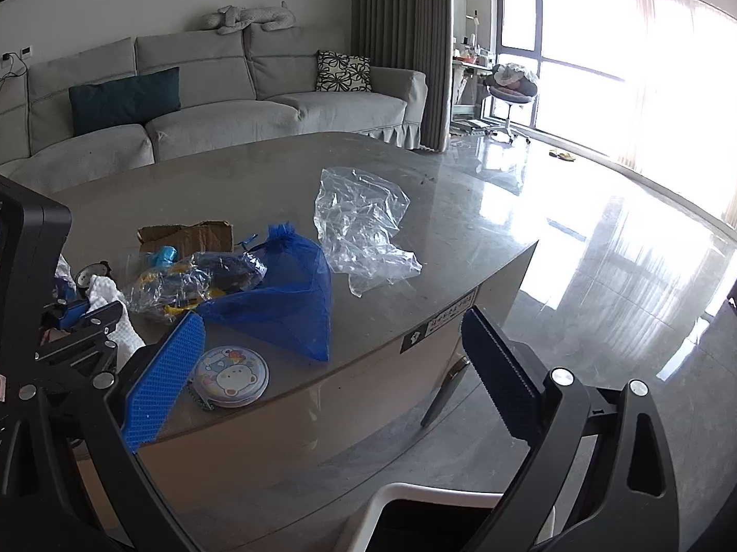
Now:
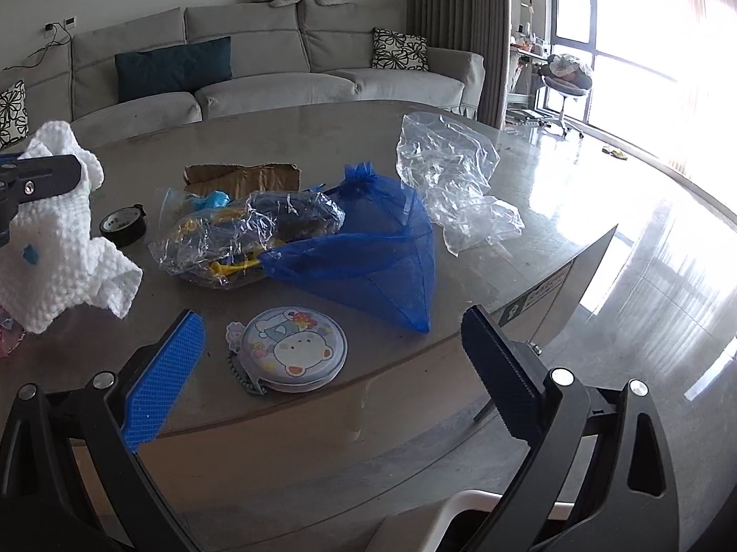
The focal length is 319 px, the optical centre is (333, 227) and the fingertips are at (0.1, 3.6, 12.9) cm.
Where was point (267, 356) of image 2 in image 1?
[212, 383]
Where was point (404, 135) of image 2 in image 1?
[323, 187]
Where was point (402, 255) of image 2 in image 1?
[306, 303]
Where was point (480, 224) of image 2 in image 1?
[381, 268]
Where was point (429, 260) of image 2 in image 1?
[329, 306]
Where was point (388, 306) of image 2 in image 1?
[295, 342]
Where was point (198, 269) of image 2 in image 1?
[154, 310]
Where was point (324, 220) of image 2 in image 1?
[249, 274]
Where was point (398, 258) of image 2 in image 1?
[303, 305]
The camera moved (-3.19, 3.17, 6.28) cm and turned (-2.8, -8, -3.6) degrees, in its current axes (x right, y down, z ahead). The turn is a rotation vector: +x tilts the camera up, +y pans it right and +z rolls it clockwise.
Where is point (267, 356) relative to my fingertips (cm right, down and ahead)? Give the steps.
Same point in image 1: (212, 383)
Lens distortion: too large to triangulate
Depth ~ 15.0 cm
Right of the camera ~ -3.3 cm
Down from the camera ~ 6.6 cm
From the fingertips = (right, down, depth) - fingertips = (-3.3, 6.6, 15.0) - (0.1, 3.6, 12.9) = (-3.4, 3.0, 2.1) cm
Would the fingertips close on that exact spot? no
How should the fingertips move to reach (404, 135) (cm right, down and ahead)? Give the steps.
Same point in image 1: (323, 187)
Lens distortion: too large to triangulate
Depth ~ 33.5 cm
Right of the camera ~ 7.8 cm
Down from the camera ~ -10.1 cm
From the fingertips = (right, down, depth) - fingertips = (7.8, -10.1, 33.5) - (0.1, 3.6, 12.9) = (7.7, -13.7, 20.6) cm
Would the fingertips close on that exact spot? no
